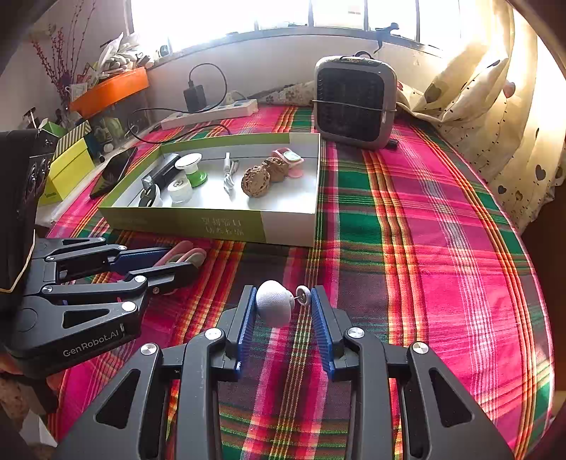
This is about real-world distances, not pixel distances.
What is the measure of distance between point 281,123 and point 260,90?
218mm

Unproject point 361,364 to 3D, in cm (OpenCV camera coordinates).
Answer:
(2.7, 4.2, 6.0)

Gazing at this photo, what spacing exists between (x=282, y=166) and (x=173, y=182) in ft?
0.411

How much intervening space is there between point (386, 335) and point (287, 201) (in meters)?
0.147

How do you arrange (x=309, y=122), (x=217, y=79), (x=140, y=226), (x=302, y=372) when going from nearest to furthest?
(x=302, y=372) < (x=140, y=226) < (x=309, y=122) < (x=217, y=79)

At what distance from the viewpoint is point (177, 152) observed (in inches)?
11.15

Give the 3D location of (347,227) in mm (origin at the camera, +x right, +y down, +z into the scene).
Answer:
(57, -9, 183)

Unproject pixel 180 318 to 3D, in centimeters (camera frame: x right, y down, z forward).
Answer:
(-7.3, 5.8, 13.8)

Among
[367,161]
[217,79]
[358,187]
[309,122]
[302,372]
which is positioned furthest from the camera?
[217,79]

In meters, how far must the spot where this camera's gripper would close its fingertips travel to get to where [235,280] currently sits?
0.045

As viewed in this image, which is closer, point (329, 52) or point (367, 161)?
point (367, 161)

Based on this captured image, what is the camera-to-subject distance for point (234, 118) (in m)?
0.435

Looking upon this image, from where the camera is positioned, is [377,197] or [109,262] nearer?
[109,262]

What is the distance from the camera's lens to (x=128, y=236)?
0.655ft

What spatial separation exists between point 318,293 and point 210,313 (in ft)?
0.262

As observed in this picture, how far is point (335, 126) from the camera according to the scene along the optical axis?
0.903 feet

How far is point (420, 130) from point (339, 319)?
0.479 m

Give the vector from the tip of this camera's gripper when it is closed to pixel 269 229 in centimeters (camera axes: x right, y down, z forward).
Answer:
(-1.0, -4.2, 3.4)

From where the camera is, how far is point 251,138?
0.258 meters

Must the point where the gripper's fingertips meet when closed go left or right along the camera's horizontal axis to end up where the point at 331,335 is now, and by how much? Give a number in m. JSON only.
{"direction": "right", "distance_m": 0.018}

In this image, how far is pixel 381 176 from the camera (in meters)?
0.232

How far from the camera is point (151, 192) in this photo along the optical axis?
209 mm

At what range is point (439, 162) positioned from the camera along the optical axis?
0.858 ft

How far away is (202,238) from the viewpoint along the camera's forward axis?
18.7 centimetres

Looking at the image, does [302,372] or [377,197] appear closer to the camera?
[302,372]

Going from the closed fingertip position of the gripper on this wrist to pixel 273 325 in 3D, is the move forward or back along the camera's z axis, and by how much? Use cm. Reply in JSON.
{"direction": "back", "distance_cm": 2.3}

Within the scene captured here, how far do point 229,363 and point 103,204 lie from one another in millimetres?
245
